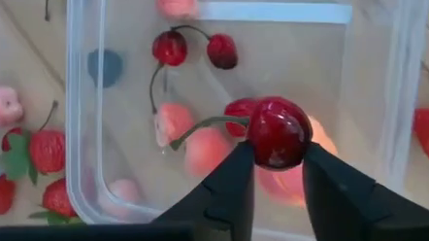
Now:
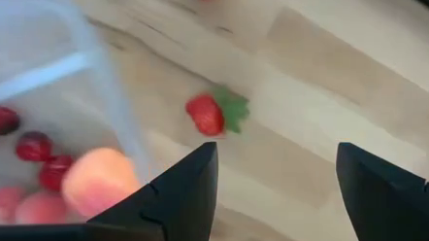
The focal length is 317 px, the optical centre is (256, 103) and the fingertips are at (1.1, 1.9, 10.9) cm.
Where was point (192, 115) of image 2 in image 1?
[424, 129]
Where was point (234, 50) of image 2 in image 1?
out of view
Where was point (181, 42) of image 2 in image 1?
out of view
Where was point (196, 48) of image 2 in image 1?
out of view
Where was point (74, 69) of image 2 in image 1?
[327, 20]
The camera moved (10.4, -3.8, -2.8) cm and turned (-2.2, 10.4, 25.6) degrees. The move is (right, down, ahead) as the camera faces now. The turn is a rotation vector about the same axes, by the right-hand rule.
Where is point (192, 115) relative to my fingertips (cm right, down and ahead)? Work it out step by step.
Same point in image 1: (424, 129)
Lens distortion: small
Corrected for the turn = (424, 129) rotated by (2.2, -10.4, -25.6) degrees = (351, 58)
Parallax in x = 351 - 192 = 159 px
Pixels from centre = 351 - 256 = 95 px
Depth = (focal length * move right - pixels from centre * move ahead) / parallax = (317 * 10.4 - 95 * (-2.8)) / 159 = (3296.8 - (-266)) / 159 = 3562.8 / 159 = 22.4 cm
Right of the camera = (x - centre x) * depth / focal length = (192 - 256) * 22.4 / 317 = -4.5 cm
Down from the camera = (y - centre y) * depth / focal length = (115 - 103) * 22.4 / 317 = 0.8 cm
Offset = (right, down, depth) - fingertips = (-4.5, 0.8, 22.4) - (1.1, 1.9, 10.9) = (-5.6, -1.1, 11.5) cm
Between the fingers? no
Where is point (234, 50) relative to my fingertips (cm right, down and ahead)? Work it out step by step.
Same point in image 1: out of view, so can't triangulate
Depth ≈ 23.5 cm
Right of the camera = (x - centre x) * depth / focal length = (234 - 256) * 23.5 / 317 = -1.6 cm
Down from the camera = (y - centre y) * depth / focal length = (50 - 103) * 23.5 / 317 = -3.9 cm
Offset = (right, down, depth) - fingertips = (-1.6, -3.9, 23.5) - (1.1, 1.9, 10.9) = (-2.7, -5.8, 12.6) cm
Between the fingers? no
